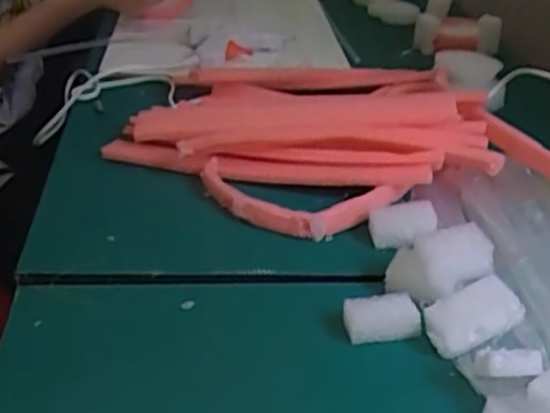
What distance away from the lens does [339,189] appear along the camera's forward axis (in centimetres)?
60.8

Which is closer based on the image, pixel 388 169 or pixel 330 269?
pixel 330 269

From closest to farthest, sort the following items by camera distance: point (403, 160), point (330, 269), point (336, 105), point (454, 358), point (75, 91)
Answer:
point (454, 358) < point (330, 269) < point (403, 160) < point (336, 105) < point (75, 91)

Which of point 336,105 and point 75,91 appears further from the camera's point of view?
point 75,91

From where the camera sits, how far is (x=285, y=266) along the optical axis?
526 mm

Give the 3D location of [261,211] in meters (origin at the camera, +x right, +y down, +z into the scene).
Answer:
(-0.011, 0.004, 0.569)

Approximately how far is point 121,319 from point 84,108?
0.334 metres

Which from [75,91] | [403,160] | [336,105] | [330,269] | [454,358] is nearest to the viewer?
[454,358]

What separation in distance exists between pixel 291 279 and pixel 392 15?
761 millimetres

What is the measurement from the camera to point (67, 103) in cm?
77.3

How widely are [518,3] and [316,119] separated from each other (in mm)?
834

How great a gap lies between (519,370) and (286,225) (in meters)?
0.218

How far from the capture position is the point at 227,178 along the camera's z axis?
24.98 inches

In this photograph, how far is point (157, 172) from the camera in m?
0.649

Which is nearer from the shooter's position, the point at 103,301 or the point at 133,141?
the point at 103,301

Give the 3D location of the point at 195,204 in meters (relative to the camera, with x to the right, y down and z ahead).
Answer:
(-0.069, -0.002, 0.613)

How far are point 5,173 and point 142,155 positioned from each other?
352mm

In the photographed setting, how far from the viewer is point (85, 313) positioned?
47.8 centimetres

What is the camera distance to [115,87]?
819mm

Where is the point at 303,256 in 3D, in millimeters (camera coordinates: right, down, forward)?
(21, 38, 536)

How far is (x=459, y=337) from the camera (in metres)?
0.451

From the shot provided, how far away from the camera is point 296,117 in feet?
2.061

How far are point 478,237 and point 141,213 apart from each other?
0.295m
